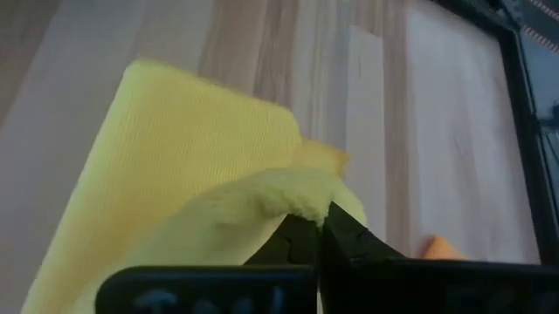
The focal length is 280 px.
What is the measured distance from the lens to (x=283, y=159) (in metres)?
0.205

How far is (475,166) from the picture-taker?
31.3cm

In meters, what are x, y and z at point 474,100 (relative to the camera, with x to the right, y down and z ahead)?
(0.240, -0.072, 0.348)

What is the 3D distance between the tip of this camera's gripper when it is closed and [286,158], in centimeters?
10.0

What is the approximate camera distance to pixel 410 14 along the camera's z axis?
33.9cm

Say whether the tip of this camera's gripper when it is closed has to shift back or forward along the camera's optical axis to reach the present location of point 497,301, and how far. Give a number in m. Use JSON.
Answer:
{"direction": "back", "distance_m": 0.073}

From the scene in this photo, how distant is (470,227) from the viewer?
28.2 centimetres

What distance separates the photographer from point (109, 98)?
0.174 metres

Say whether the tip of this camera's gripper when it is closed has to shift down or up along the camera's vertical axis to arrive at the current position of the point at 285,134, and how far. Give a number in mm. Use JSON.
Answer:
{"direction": "up", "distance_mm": 37}

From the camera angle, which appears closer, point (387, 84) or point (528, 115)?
point (387, 84)

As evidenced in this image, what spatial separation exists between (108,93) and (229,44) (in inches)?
3.73

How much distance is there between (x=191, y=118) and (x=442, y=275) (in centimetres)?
17.4

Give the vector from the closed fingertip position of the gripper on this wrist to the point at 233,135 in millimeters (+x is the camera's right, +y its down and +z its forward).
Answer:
(-43, -34, 85)

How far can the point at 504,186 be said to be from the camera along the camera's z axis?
1.069ft

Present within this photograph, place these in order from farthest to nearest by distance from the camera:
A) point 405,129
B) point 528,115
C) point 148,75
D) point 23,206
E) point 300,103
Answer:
1. point 528,115
2. point 405,129
3. point 300,103
4. point 148,75
5. point 23,206

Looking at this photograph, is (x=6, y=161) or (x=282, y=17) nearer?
(x=6, y=161)

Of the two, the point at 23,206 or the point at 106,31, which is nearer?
the point at 23,206

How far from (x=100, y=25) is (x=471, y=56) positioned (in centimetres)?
41.9

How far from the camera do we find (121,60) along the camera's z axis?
7.21 inches

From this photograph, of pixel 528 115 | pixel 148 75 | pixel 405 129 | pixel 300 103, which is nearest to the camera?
pixel 148 75

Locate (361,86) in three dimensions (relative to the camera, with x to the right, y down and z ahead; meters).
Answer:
(0.077, -0.069, 0.270)

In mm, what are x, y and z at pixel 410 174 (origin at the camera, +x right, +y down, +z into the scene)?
(123, 15, 267)

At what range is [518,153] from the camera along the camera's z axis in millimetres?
358

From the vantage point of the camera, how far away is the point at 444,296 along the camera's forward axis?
3.6 cm

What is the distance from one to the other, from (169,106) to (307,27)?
153 mm

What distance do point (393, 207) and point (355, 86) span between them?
0.378 feet

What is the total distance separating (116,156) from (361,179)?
181 millimetres
